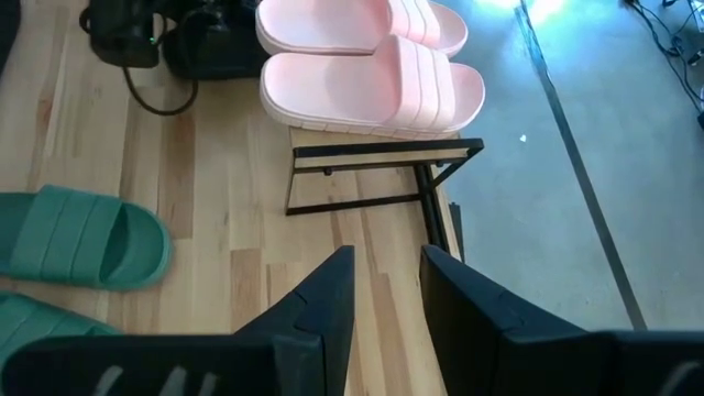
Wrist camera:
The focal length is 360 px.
1. To get the sage green slide at [81, 240] sliding away from the pink slide at [399, 94], which side of it do I hit, right or left, camera view?
right
2. If the items were numbered upward starting from the bottom of the picture, which of the pink slide at [399, 94] or the sage green slide at [81, 240] gets the smaller number?
the sage green slide
3. If the gripper drifted off the pink slide at [399, 94] and ended up over the sage green slide at [81, 240], which way did it drift, left or right?
left
